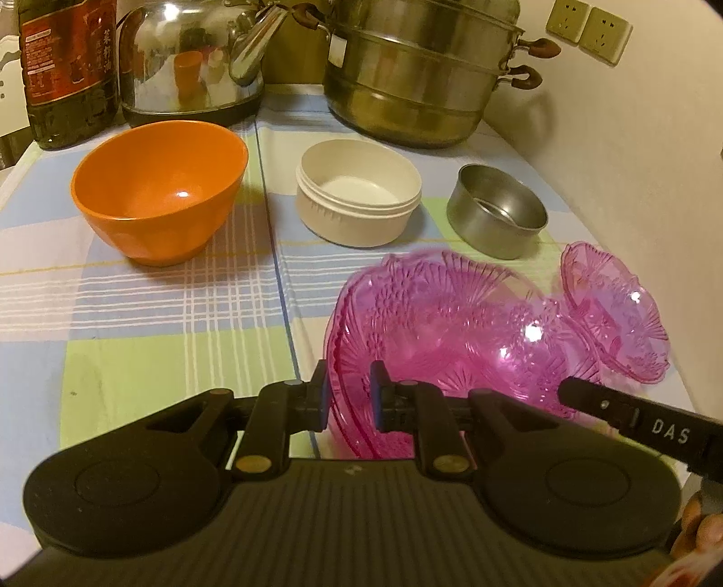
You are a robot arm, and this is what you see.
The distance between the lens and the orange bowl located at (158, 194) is 27.6 cm.
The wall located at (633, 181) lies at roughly 34.4 cm from the camera.
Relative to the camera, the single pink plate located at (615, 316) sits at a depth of 31.3 cm.
